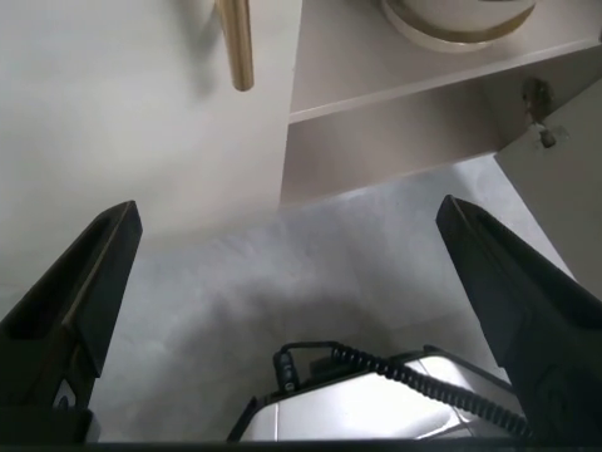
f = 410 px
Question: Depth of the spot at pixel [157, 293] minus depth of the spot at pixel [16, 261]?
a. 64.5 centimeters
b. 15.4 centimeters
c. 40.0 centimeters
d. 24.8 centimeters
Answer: d. 24.8 centimeters

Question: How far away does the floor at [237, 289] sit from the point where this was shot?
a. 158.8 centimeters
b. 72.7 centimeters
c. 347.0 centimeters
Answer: b. 72.7 centimeters

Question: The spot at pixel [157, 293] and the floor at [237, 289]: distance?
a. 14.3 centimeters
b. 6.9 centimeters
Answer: a. 14.3 centimeters

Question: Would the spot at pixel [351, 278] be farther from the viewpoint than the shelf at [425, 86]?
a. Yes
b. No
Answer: a. Yes

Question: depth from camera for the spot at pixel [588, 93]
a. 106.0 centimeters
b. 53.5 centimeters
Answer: b. 53.5 centimeters

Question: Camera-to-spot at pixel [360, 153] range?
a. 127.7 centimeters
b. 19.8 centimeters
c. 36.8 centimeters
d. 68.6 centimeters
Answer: d. 68.6 centimeters

